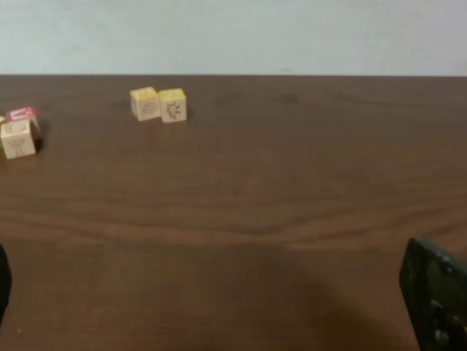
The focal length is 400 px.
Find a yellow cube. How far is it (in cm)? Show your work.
Position in the image: (171, 96)
Opposite edges: (172, 90), (174, 121)
Apparent span = √((174 - 172)² + (121 - 90)²) = 31 px
Physical span ≈ 4.0 cm
Distance from the camera = focal length · physical span / apparent span = 400 · 4.0 / 31 = 51.6 cm
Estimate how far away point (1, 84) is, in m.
0.598
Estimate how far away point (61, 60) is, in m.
0.615
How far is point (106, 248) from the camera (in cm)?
32.0
